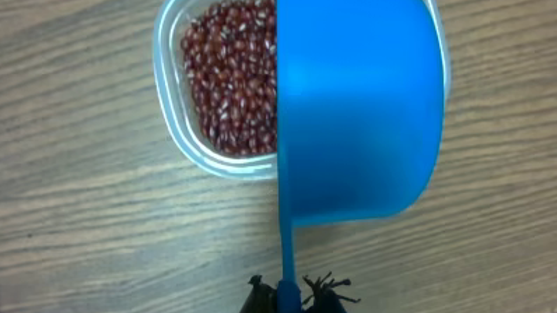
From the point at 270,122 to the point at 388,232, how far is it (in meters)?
0.124

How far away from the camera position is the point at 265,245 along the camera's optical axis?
0.318m

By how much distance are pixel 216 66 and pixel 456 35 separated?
0.591ft

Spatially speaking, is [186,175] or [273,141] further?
[186,175]

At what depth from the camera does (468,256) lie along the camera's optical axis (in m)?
0.323

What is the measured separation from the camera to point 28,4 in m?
0.312

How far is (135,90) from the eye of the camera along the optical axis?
314 millimetres

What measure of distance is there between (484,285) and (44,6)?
36.5 cm

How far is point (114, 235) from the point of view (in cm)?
31.4

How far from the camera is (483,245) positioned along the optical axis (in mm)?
323

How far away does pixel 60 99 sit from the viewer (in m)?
0.312

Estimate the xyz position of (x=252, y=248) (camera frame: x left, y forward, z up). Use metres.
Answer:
(0.017, 0.317, -0.063)

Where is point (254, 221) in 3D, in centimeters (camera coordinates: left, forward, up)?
(1.6, 31.7, -4.5)

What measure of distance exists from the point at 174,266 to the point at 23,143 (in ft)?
0.425

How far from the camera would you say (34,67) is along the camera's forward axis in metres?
0.312

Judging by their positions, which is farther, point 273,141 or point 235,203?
point 235,203

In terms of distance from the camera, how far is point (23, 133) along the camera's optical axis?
0.312 meters

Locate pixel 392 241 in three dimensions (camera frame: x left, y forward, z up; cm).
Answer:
(-8.2, 32.0, -6.0)

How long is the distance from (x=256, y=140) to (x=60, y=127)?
0.464 ft

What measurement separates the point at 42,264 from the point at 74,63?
136 millimetres

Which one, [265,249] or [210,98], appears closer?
[210,98]
